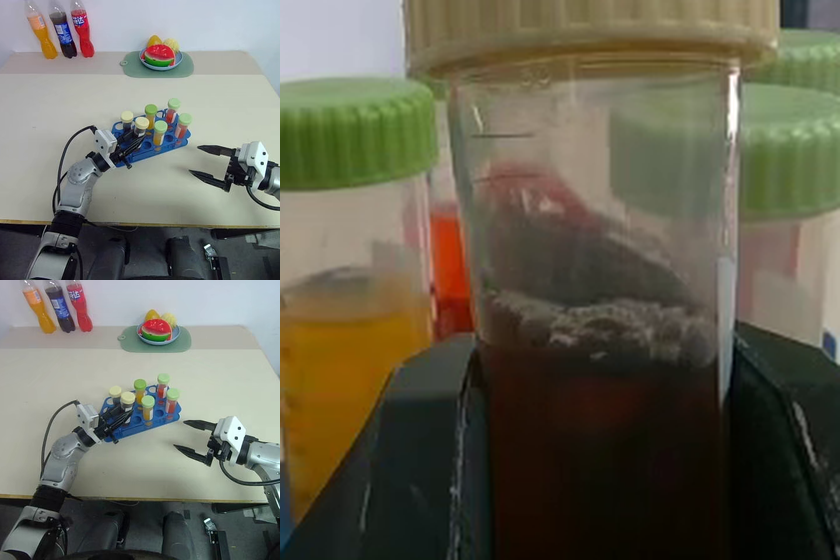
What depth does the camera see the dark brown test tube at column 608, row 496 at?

~8.1 cm.

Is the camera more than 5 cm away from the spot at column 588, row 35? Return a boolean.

True

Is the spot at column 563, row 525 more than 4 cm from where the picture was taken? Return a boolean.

True

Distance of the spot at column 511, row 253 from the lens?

~8.2 cm.

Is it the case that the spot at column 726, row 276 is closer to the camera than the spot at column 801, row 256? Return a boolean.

True

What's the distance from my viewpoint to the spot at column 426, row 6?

~8.1 cm.

